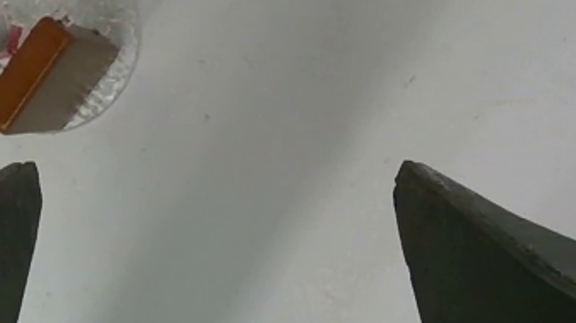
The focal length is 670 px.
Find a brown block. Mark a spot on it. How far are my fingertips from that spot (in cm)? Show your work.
Where the fingertips would meet: at (215, 175), depth ≈ 14.9 cm
Brown block: at (61, 61), depth ≈ 32.0 cm
Ahead = object depth − fingertip depth = 32.0 − 14.9 = 17.1 cm
Right of the fingertips ≈ -7.6 cm
Down from the fingertips ≈ -3.6 cm
Distance = √(ahead² + right² + down²) = √(17.1² + (-7.6)² + (-3.6)²) = 19.1 cm
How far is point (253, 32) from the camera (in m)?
0.380
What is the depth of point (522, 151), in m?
0.357
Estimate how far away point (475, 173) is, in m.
0.360
